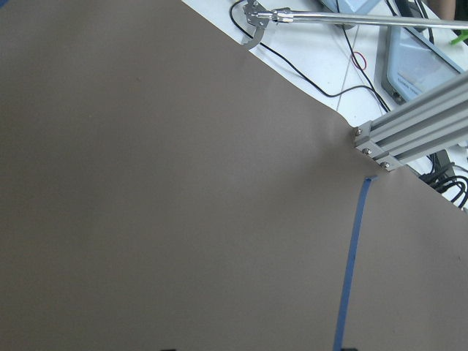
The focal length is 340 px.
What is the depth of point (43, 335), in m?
0.22
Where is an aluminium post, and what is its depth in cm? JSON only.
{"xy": [409, 131], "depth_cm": 37.1}
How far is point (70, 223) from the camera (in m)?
0.25
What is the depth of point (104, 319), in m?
0.24
